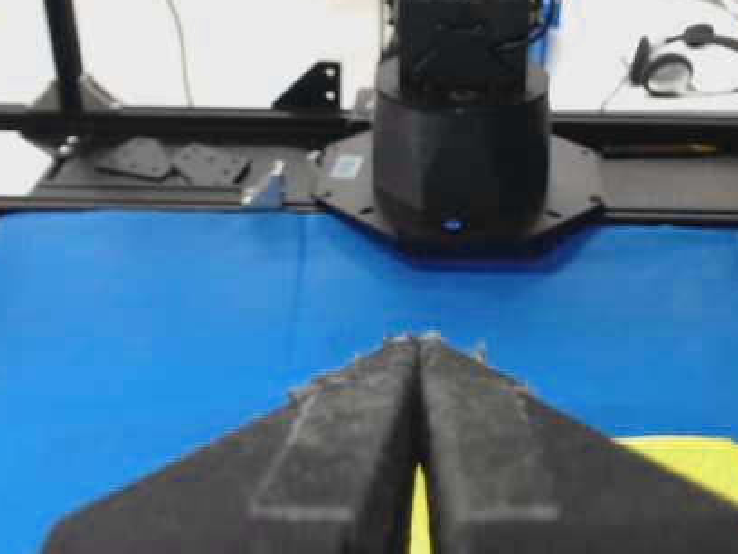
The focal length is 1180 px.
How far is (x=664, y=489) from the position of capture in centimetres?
9.5

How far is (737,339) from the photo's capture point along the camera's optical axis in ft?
2.119

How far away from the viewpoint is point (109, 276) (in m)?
0.733

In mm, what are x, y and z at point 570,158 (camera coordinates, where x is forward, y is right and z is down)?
(797, 137, -81)

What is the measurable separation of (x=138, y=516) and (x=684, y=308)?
621 millimetres

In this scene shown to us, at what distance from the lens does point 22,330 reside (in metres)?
0.684

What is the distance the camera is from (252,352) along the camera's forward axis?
65.6cm

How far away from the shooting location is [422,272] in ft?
2.348

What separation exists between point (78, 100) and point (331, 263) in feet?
0.974

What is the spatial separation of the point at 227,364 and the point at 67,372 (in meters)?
0.086

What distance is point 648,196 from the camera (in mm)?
795

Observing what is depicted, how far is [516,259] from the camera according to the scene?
719 millimetres

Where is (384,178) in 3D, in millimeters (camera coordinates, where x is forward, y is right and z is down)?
(751, 10, -63)

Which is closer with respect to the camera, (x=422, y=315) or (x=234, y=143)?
(x=422, y=315)

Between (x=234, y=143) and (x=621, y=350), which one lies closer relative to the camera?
(x=621, y=350)

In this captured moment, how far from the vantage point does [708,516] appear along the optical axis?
0.289ft

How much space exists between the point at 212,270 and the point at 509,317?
0.190m

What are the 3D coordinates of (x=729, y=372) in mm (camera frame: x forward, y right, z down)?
(621, 194, 51)

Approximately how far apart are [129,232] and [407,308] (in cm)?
20.9

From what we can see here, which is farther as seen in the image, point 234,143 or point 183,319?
point 234,143

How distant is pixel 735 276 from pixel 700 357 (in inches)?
3.73
